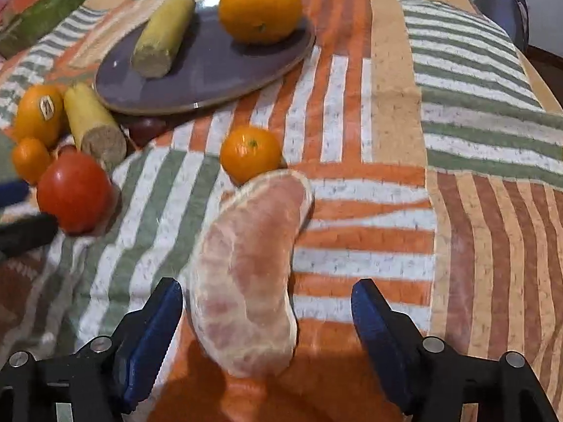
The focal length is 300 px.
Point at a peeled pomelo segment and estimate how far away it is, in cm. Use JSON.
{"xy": [242, 310], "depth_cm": 11.3}
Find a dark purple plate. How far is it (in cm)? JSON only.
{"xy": [212, 71], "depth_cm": 22.3}
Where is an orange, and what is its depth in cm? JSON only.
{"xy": [261, 9], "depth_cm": 19.3}
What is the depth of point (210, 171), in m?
0.18
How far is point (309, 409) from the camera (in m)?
0.11
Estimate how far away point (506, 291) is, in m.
0.11
